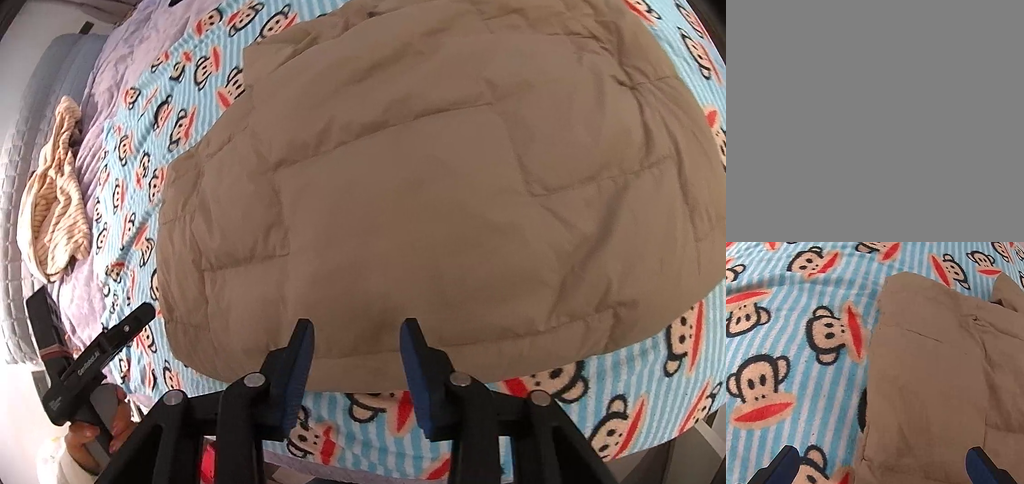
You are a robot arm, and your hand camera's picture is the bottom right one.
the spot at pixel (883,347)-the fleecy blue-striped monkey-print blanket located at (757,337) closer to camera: The spot at pixel (883,347).
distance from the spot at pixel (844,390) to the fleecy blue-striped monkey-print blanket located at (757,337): 0.118 m.
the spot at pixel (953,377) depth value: 0.160 m.
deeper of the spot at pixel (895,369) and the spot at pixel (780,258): The spot at pixel (780,258).
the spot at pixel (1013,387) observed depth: 0.164 m.
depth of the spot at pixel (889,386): 0.149 m.
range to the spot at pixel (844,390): 0.198 m.
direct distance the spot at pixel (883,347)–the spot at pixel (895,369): 0.022 m.
